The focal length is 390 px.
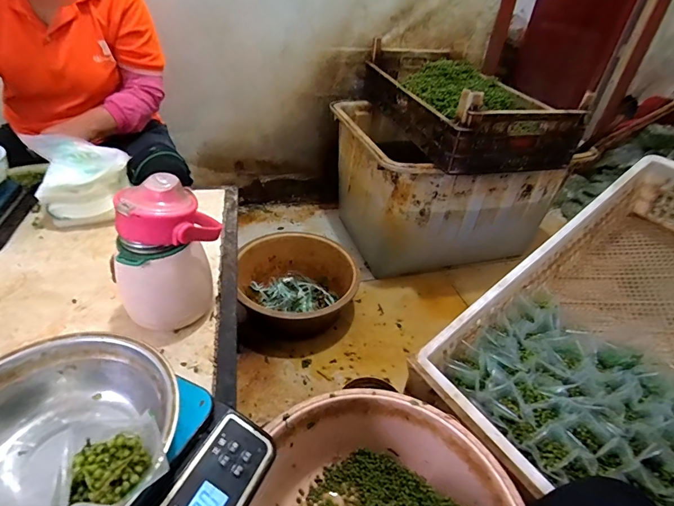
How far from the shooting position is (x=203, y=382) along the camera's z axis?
46.3 centimetres

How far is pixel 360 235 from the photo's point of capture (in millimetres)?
1366

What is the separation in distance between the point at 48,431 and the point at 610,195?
0.92 metres

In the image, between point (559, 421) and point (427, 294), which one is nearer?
point (559, 421)

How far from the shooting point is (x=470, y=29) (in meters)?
1.42

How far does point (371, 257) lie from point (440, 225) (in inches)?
10.30

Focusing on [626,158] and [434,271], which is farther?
[626,158]

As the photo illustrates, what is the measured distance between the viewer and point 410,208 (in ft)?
3.71

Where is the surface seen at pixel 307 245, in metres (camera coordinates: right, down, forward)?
(-0.093, -0.024, 1.233)

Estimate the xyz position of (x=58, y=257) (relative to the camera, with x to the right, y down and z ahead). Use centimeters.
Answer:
(-43.6, 0.8, 61.1)

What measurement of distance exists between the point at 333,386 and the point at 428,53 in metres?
1.21

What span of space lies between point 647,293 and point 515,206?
51.8 centimetres

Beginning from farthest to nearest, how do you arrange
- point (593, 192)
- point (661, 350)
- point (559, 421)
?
point (593, 192)
point (661, 350)
point (559, 421)

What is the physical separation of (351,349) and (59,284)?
716mm

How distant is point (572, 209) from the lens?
1808 mm

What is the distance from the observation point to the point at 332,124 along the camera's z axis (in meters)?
1.46

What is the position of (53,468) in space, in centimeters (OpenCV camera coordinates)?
(-24.6, 18.7, 33.8)

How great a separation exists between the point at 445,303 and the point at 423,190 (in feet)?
1.31

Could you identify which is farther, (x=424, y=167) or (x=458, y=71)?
(x=458, y=71)

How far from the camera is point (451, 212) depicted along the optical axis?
116.6cm

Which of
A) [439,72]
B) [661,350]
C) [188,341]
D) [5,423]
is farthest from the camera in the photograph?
[439,72]

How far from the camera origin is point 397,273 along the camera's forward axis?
4.482 ft

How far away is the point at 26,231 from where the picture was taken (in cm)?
65.3
